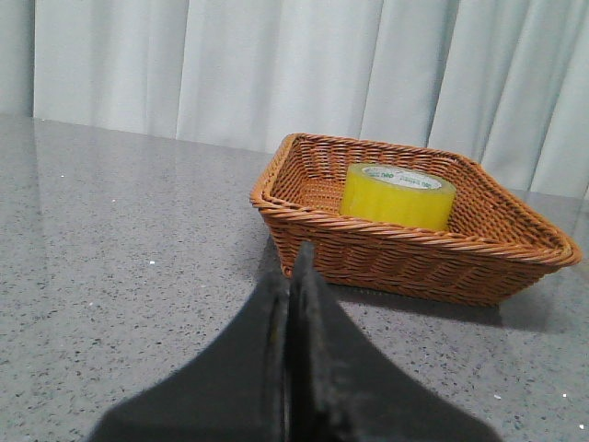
Which object lies further away from the lens, the spot at pixel (x=259, y=401) or the spot at pixel (x=313, y=145)?
Answer: The spot at pixel (x=313, y=145)
Which object lies further away from the lens, the spot at pixel (x=362, y=220) or the spot at pixel (x=377, y=150)?
Answer: The spot at pixel (x=377, y=150)
Could you estimate how far the spot at pixel (x=190, y=148) is from the camera?
Answer: Approx. 74.6 centimetres
what is distance of the spot at pixel (x=119, y=89) to the camera
Answer: Approx. 77.8 centimetres
I'd like the distance from the camera to the spot at pixel (x=177, y=130).
Answer: Approx. 79.3 centimetres
